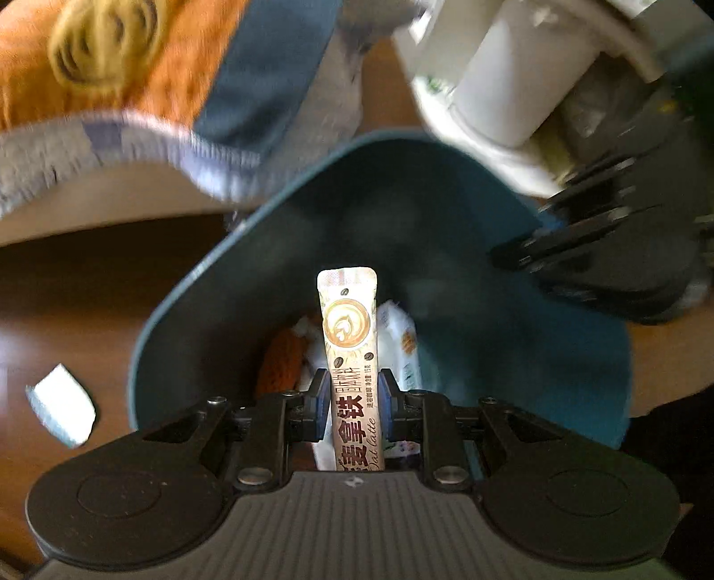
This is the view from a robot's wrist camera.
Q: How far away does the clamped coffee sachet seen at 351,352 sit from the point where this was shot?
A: approx. 13 centimetres
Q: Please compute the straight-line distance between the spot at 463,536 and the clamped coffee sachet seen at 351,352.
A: approx. 9 centimetres
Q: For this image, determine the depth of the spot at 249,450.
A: approx. 7 centimetres
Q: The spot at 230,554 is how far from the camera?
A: approx. 4 centimetres
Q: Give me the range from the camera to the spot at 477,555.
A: approx. 4 centimetres
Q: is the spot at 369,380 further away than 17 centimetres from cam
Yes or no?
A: no
